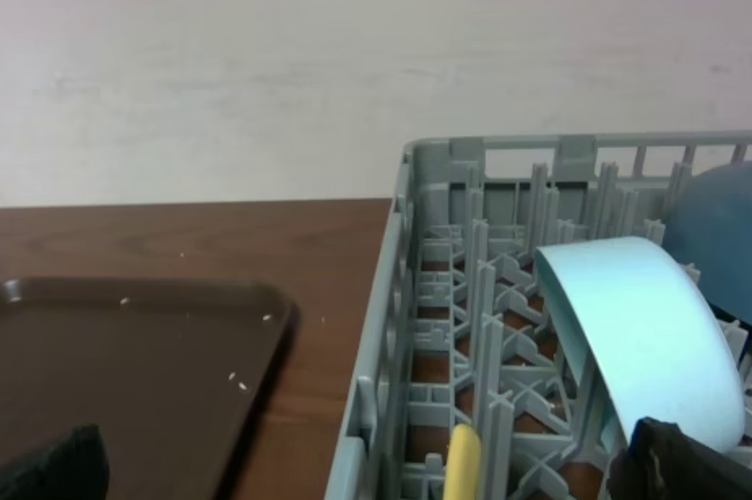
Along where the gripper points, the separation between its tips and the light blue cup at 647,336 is 9.4 cm.
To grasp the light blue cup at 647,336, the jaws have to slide right.
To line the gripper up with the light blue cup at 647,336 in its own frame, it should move 10.6 cm right and 2.9 cm down.
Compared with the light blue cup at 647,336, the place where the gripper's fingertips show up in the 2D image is lower.
